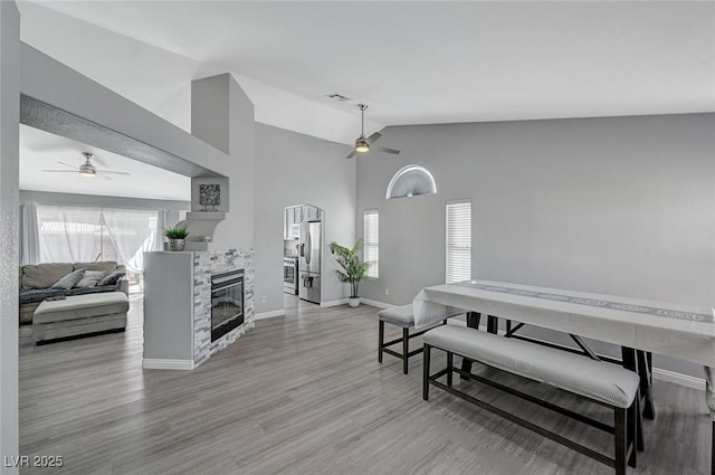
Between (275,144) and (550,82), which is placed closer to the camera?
(550,82)

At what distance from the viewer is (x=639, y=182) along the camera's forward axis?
3295mm

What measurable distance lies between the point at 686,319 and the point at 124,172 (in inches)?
315

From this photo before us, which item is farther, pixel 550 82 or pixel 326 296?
pixel 326 296

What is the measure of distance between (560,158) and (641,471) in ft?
10.6

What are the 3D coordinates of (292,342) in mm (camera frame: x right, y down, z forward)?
(-916, 1472, 4188)

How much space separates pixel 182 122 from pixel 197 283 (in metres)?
2.90

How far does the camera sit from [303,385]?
3.00 metres

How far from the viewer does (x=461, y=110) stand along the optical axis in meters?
3.96

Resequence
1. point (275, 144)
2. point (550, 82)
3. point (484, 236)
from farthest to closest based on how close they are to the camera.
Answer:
point (275, 144) > point (484, 236) > point (550, 82)

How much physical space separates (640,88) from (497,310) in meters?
2.28

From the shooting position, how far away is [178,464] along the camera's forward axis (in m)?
1.95

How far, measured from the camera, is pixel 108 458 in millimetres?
2008

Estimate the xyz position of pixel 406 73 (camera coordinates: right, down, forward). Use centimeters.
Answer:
(49, -164, 299)

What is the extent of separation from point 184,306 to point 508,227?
4.29 m

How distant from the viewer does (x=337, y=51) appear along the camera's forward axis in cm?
274

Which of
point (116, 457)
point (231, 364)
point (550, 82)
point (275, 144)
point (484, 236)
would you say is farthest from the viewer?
point (275, 144)

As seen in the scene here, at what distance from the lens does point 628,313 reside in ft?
7.33

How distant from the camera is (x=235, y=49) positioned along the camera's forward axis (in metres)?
3.02

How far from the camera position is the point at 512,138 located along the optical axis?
4.22 meters

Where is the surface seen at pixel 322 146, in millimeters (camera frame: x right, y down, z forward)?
(-724, -1862, 6145)

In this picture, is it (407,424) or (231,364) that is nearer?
(407,424)

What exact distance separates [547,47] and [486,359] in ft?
7.87
